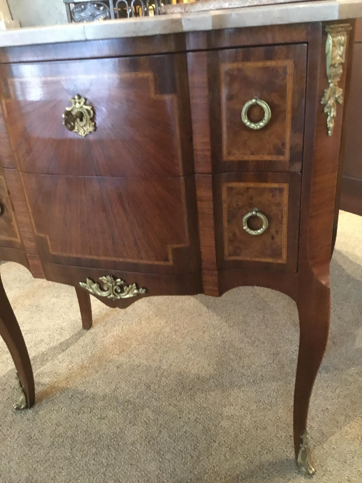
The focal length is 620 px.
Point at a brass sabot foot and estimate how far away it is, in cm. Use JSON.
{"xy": [305, 457], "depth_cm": 131.9}
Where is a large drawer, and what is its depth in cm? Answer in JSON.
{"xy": [115, 221], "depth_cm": 117.4}
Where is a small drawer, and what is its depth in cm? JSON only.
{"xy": [239, 111], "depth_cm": 105.2}
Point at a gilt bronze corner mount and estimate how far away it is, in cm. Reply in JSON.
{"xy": [334, 70], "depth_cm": 99.6}
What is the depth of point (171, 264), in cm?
118.7
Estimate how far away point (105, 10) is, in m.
1.559
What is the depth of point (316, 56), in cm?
98.8
